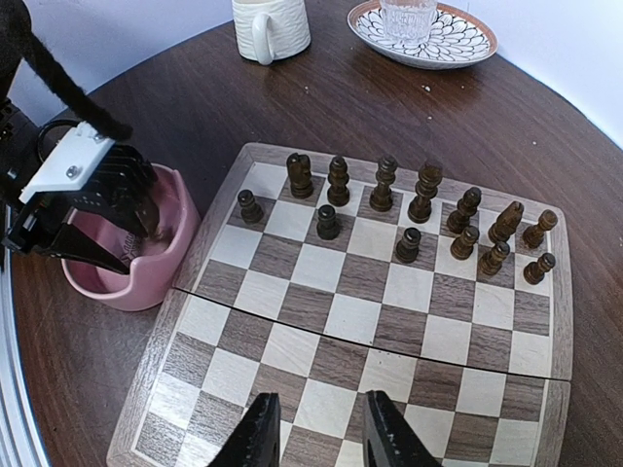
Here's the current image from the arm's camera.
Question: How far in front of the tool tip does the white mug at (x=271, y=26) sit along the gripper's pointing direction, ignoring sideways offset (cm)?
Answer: 35.5 centimetres.

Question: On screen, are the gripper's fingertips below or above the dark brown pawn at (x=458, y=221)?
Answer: The gripper's fingertips appear below the dark brown pawn at (x=458, y=221) in the photo.

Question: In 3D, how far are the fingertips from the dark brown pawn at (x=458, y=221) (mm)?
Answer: Distance is 170 millimetres.

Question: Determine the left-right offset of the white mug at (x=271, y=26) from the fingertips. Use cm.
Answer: Best guess: 5.8 centimetres left.

